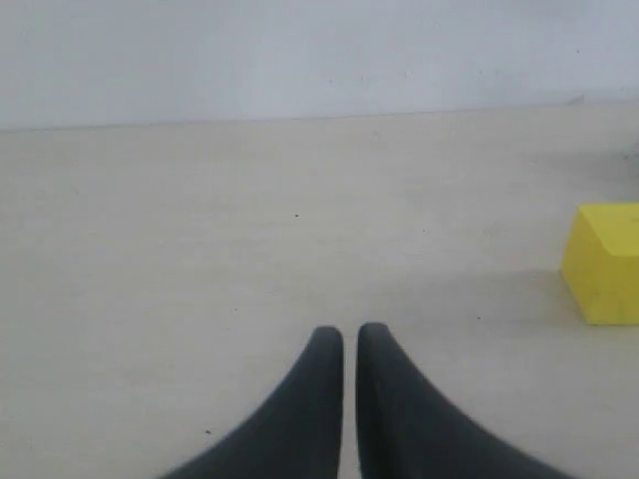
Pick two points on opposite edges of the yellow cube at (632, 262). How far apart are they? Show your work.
Physical size ≈ 8.3 cm
Opposite edges: (632, 204), (632, 323)
Size in pixels = 323 - 204 = 119 px
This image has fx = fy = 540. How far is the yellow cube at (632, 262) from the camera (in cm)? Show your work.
Distance = focal length × physical size / size in pixels = 540 × 8.3 / 119 = 37.7 cm
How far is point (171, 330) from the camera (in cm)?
37.0
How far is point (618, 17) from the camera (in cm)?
65.0
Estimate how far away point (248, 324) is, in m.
0.374
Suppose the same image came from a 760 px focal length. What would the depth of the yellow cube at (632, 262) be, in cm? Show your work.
Distance = focal length × physical size / size in pixels = 760 × 8.3 / 119 = 53.0 cm
